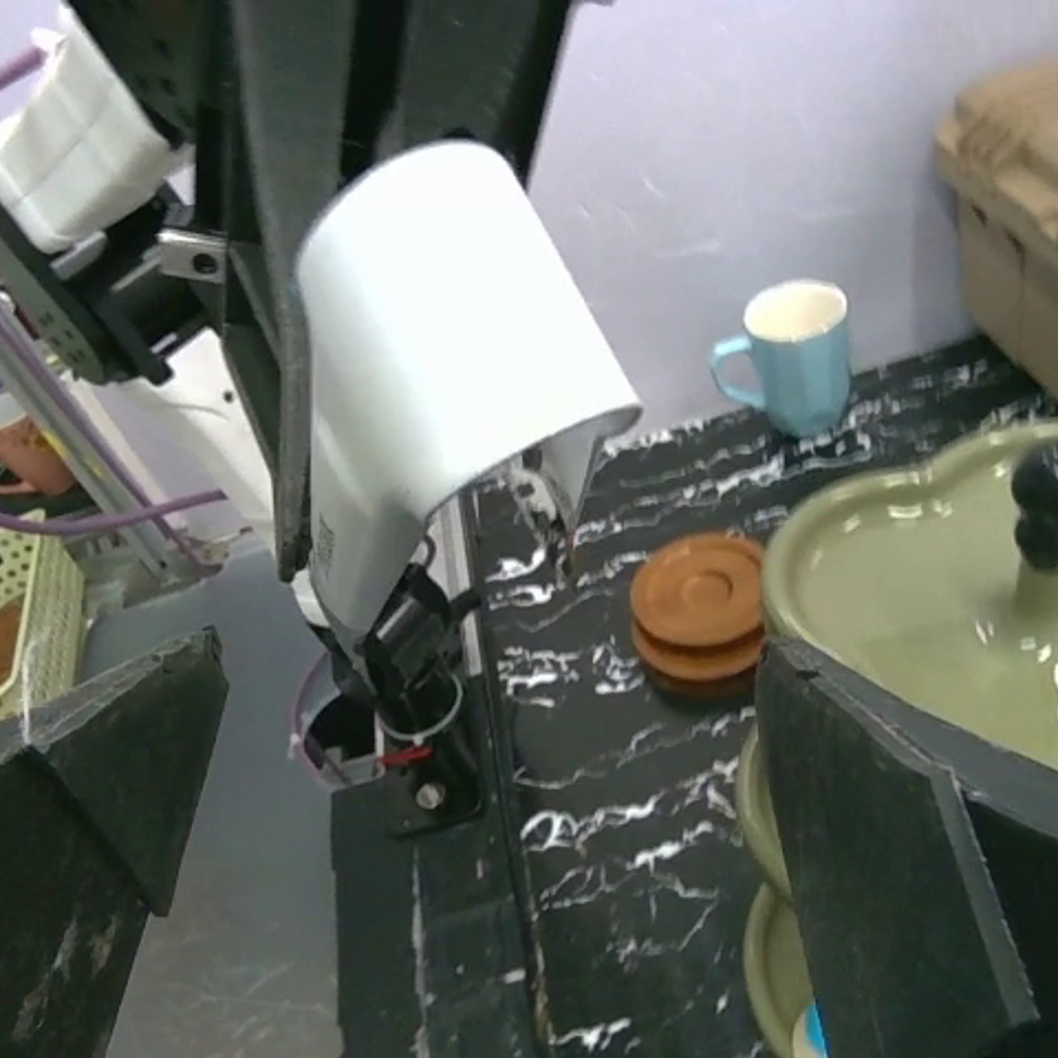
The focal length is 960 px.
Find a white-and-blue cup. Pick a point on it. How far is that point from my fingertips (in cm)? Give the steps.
Where the fingertips would meet: pixel (482, 652), depth ≈ 14.9 cm
White-and-blue cup: pixel (794, 342), depth ≈ 75.2 cm
Forward = object depth − fingertip depth = 75.2 − 14.9 = 60.3 cm
Right of the fingertips ≈ 21.4 cm
Down from the fingertips ≈ -17.2 cm
Straight-line distance = √(forward² + right² + down²) = √(60.3² + 21.4² + (-17.2)²) = 66.3 cm
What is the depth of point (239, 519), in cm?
93.3
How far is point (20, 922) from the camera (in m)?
0.089
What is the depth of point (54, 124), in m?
0.391
